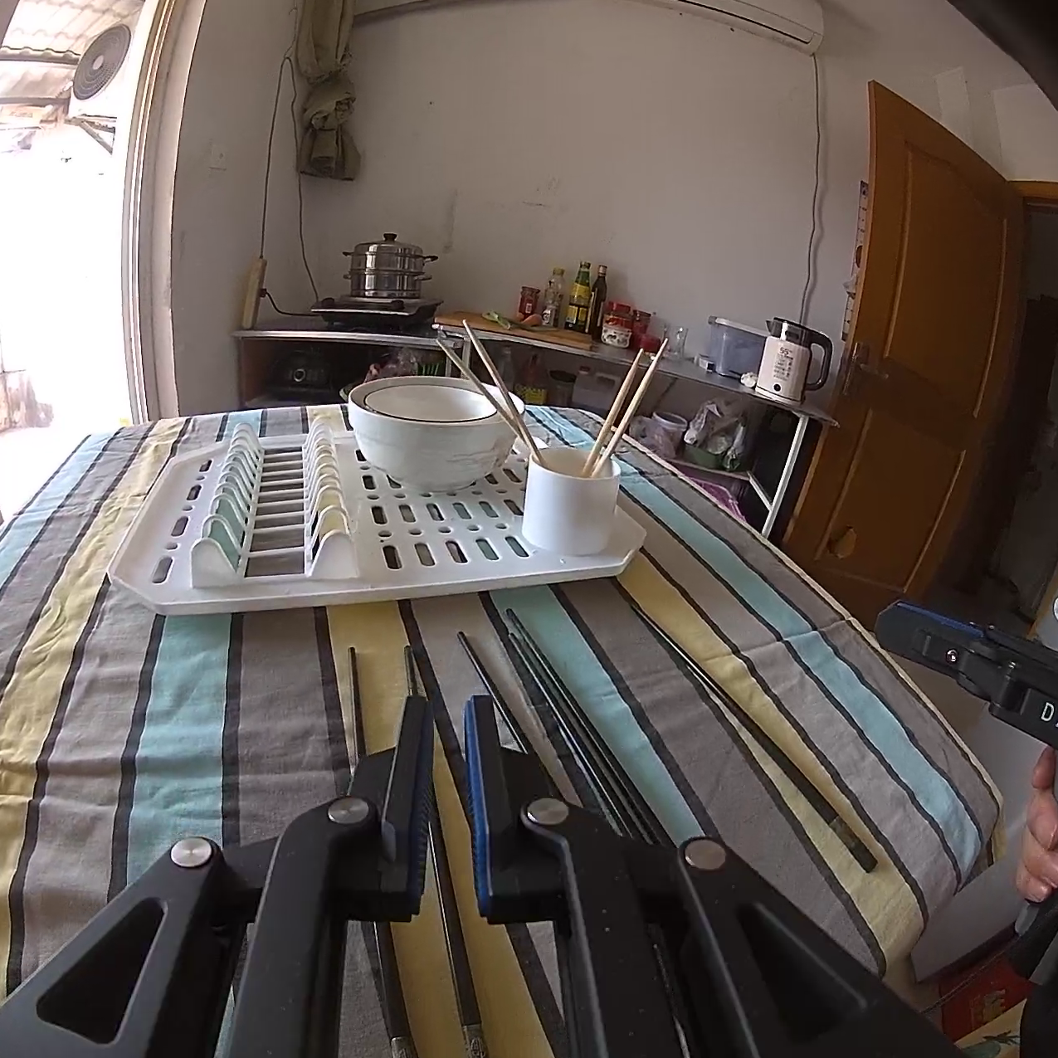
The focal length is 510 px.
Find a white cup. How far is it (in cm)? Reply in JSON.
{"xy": [568, 509], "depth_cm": 34.2}
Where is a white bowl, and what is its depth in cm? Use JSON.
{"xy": [425, 453], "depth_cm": 38.8}
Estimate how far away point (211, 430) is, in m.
0.55
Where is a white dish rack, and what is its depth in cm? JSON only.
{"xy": [250, 520], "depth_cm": 36.8}
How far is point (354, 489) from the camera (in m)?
0.43
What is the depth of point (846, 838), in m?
0.18
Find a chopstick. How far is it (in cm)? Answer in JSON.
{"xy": [378, 936], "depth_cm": 15.0}
